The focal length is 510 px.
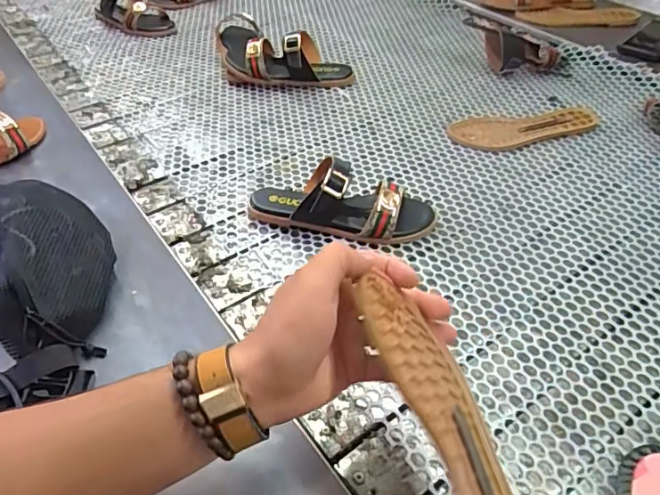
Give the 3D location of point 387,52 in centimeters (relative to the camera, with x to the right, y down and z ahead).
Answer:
(11.1, -38.0, 98.8)

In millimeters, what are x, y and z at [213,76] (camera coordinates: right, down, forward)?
(-210, -309, 914)

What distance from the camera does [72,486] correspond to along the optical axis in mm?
303

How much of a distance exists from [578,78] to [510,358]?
629mm

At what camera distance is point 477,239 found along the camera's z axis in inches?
24.08

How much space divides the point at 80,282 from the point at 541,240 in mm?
511

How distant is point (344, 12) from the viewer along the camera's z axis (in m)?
1.145

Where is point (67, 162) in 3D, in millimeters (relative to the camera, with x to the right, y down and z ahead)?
(-359, -116, 693)

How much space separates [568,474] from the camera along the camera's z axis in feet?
1.360

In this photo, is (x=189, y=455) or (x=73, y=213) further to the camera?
(x=73, y=213)

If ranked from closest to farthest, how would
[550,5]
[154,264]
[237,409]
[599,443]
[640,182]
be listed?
[237,409] < [599,443] < [154,264] < [640,182] < [550,5]

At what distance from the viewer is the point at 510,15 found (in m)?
1.049

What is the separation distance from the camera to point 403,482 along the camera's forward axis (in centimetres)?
41.1

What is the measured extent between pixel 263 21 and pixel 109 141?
50.6cm

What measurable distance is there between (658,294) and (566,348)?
0.142 meters

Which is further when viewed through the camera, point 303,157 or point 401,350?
point 303,157

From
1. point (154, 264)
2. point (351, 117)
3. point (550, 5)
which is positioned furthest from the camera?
point (550, 5)

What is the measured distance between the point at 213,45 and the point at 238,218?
55.3cm

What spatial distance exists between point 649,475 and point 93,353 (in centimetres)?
47.1

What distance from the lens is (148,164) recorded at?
28.73 inches

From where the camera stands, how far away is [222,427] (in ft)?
1.030

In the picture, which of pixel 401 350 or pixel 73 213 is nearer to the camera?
pixel 401 350

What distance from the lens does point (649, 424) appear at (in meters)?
0.447
